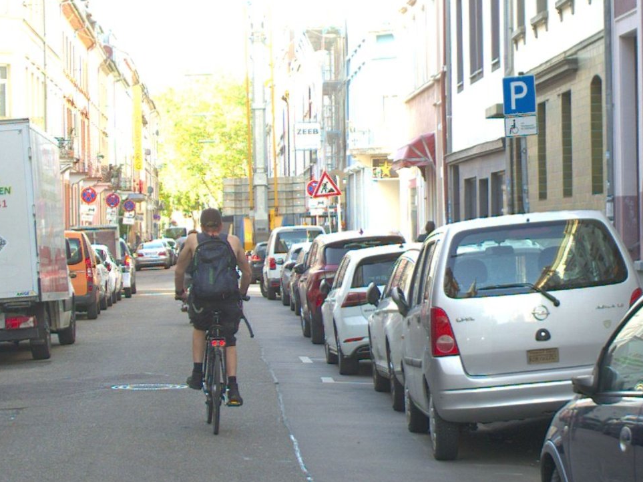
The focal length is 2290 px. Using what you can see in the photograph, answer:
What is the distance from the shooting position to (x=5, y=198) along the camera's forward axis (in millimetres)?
30005

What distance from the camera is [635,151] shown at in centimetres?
3012

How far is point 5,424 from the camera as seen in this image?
1989cm

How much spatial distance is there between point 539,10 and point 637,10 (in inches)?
410

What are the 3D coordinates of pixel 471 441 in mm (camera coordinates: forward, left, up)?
(15757, -1029, -1372)

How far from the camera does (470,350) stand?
51.0ft

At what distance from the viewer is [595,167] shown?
34.0 metres

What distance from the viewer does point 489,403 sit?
15.5 meters

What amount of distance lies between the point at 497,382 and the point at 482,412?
23 cm

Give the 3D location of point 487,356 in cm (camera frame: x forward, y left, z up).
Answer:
(1565, -113, -79)

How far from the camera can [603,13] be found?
32.8 metres

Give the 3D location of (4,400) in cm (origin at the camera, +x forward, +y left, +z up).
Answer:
(2277, 317, -158)

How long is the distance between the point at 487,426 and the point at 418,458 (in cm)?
75

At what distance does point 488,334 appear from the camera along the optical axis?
51.1ft

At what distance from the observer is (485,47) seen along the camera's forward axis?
158ft

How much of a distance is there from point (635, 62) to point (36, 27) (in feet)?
168
